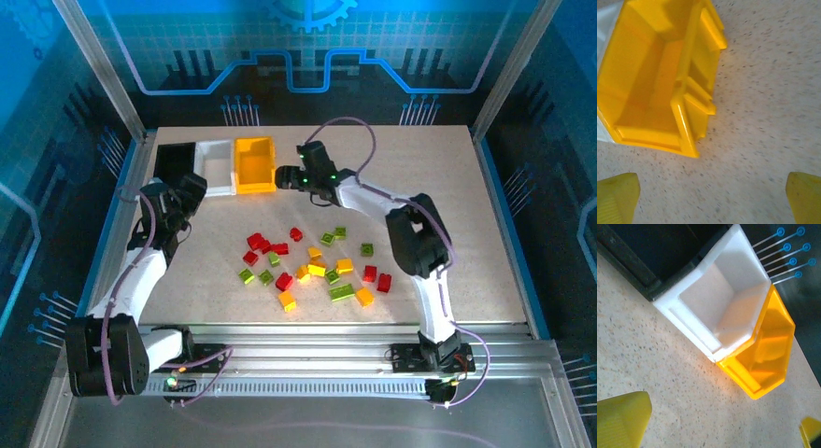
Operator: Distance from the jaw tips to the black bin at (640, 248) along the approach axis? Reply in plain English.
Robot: Along where the gripper points, the separation between its tips and the black bin at (640, 248) is 19.8 centimeters.
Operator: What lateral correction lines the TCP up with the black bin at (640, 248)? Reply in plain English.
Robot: Lining my fingers up with the black bin at (640, 248) takes a sideways move of 13.1 centimeters to the left.
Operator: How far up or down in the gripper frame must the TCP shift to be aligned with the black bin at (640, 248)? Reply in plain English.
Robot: The vertical component of the black bin at (640, 248)'s offset from the gripper axis, in the wrist image, is 6.3 centimeters up.
